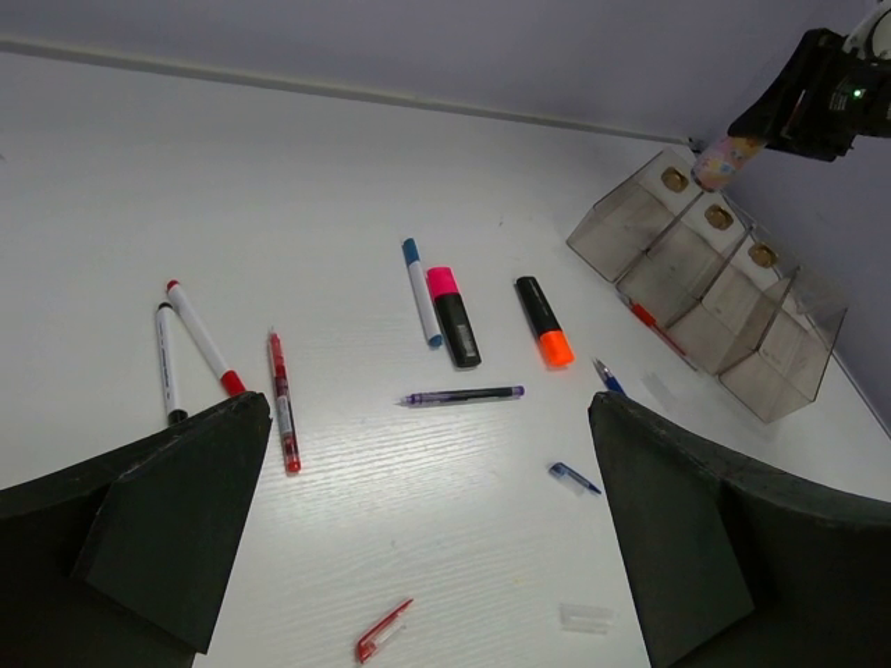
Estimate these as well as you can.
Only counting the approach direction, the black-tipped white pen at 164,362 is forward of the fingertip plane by 0.156 m.
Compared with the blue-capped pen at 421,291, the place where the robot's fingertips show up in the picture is lower.
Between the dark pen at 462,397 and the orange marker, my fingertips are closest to the dark pen.
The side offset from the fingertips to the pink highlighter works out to 0.010 m to the right.
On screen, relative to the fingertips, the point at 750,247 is higher.
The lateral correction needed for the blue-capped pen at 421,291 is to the left.
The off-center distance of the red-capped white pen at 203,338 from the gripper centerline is 0.181 m to the left.
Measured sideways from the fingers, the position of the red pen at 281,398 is 0.120 m to the left.
